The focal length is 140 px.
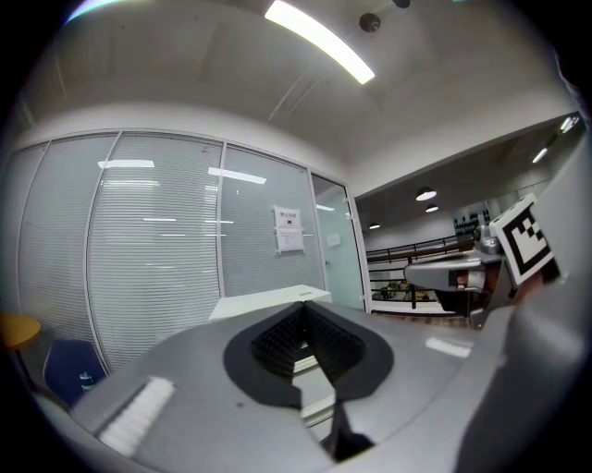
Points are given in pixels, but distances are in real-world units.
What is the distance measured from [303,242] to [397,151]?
207.1 centimetres

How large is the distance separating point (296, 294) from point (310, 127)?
2.621 m

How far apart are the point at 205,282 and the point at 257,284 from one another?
16.27 inches

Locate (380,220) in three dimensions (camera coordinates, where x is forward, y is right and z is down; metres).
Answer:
(5.686, 3.767, -0.622)

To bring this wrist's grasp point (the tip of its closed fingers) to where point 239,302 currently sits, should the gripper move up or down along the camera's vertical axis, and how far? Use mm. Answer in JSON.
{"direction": "down", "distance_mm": 208}

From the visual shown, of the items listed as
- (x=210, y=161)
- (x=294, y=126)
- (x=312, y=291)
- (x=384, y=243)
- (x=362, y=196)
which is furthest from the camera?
(x=384, y=243)

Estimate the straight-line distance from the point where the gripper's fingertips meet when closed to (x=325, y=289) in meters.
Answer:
1.571

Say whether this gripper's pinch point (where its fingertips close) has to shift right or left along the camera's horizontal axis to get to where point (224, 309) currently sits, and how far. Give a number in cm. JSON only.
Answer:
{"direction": "left", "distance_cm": 24.6}

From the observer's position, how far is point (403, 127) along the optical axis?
155.1 cm

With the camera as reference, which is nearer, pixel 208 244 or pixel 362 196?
pixel 208 244

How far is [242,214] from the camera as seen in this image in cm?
116.5

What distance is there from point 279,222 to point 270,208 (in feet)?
0.543

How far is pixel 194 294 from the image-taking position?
2.658 feet

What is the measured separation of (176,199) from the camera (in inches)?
33.33

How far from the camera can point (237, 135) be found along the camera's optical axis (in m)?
1.255

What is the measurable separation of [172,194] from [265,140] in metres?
1.182

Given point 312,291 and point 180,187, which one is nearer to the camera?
point 312,291

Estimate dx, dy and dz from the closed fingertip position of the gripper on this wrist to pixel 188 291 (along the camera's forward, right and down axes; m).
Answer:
(0.677, -0.772, 0.352)

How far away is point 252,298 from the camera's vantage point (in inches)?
20.33

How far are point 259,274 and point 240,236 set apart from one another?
1.213 ft

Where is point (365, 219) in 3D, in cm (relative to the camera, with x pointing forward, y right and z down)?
(574.6, 304.2, -65.2)

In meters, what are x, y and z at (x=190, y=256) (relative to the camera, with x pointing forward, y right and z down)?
(0.849, -0.770, 0.161)

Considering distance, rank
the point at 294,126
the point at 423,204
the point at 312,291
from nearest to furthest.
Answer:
the point at 312,291, the point at 294,126, the point at 423,204

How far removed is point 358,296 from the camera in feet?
6.656

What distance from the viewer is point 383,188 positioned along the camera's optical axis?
6.821 feet

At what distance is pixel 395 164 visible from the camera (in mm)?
1768
